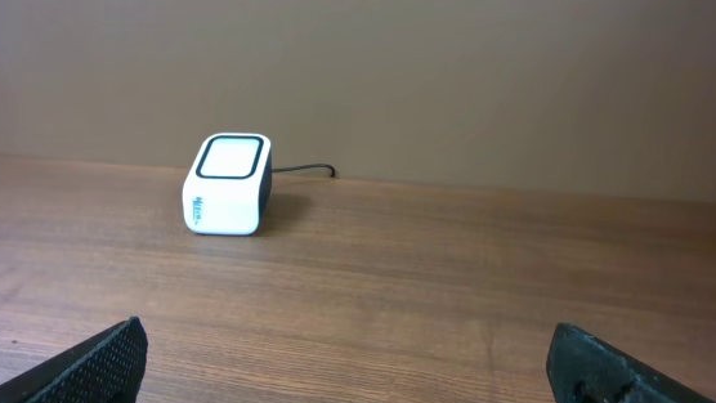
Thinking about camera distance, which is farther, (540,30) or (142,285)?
(540,30)

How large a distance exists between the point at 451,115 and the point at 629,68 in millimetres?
229

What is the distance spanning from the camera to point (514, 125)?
588mm

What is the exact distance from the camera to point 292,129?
2.071 feet

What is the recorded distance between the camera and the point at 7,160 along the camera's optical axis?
696mm

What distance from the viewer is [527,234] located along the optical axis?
51.8cm

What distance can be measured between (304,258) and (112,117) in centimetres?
44.0

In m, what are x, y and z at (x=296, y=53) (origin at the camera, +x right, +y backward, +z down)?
(-0.086, -0.579, -0.209)

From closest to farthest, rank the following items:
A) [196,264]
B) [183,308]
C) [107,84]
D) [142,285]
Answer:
[183,308] → [142,285] → [196,264] → [107,84]

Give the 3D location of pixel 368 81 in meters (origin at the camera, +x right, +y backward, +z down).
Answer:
(0.016, -0.585, -0.169)

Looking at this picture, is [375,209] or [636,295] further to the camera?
[375,209]

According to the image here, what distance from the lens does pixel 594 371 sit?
0.08m

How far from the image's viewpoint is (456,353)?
1.128ft

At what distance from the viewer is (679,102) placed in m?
0.55

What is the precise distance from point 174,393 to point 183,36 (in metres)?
0.49

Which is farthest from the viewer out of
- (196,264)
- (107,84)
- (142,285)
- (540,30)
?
(107,84)

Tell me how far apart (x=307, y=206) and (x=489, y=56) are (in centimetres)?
31.6

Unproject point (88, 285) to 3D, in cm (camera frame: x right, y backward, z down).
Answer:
(-26.7, -40.7, 8.3)

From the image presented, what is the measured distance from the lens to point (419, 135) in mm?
612

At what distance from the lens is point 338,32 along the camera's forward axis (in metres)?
0.56

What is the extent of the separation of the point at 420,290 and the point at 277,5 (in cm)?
41.4

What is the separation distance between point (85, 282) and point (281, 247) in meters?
0.20

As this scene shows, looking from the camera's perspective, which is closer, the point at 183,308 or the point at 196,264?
the point at 183,308
